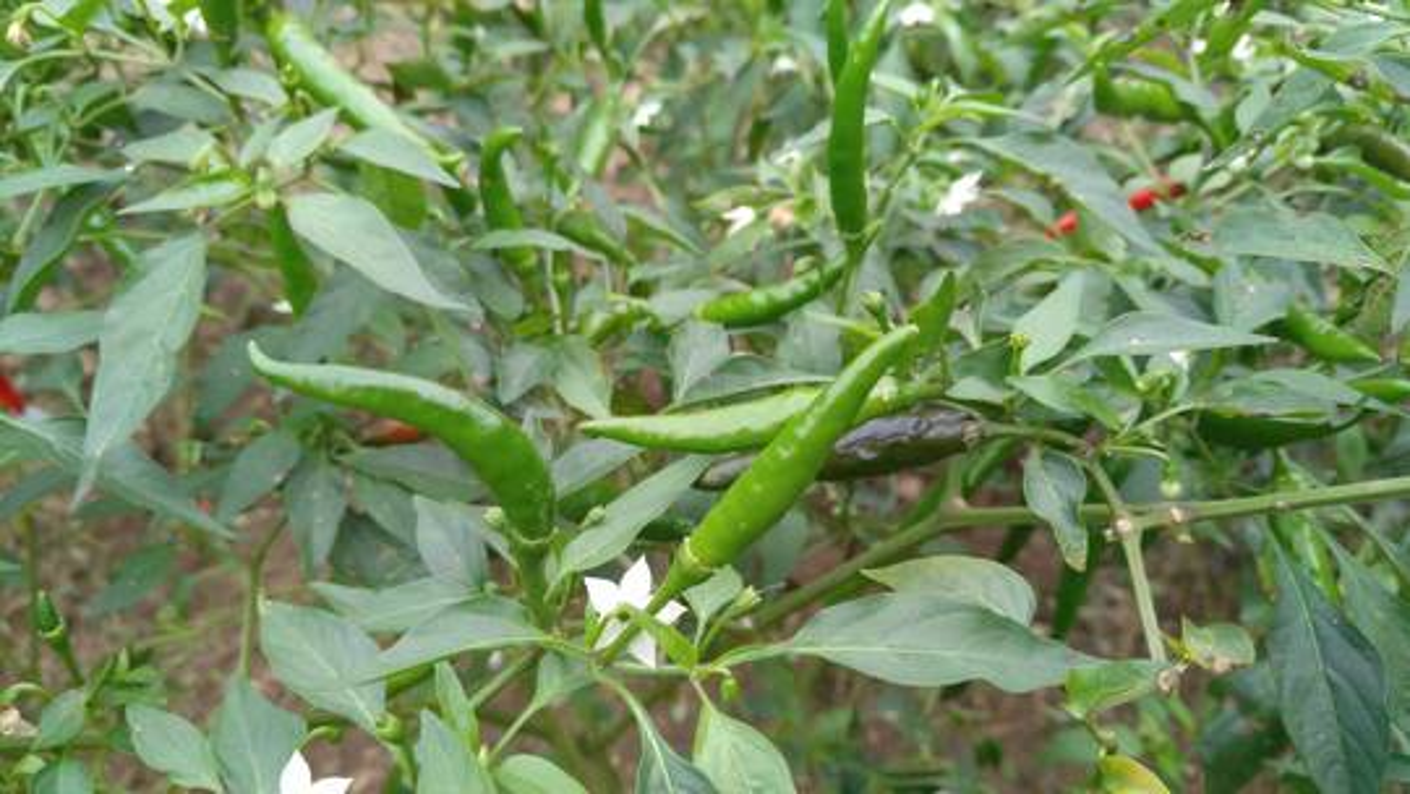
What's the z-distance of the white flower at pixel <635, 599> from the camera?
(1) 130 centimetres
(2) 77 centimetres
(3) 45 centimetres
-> (3)
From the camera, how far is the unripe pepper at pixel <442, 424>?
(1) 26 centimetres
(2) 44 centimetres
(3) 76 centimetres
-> (2)
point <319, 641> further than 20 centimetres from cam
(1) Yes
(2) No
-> (1)
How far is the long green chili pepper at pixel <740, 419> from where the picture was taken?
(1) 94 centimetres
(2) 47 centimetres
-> (2)
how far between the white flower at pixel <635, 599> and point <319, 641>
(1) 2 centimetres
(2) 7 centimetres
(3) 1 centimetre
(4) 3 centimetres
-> (2)
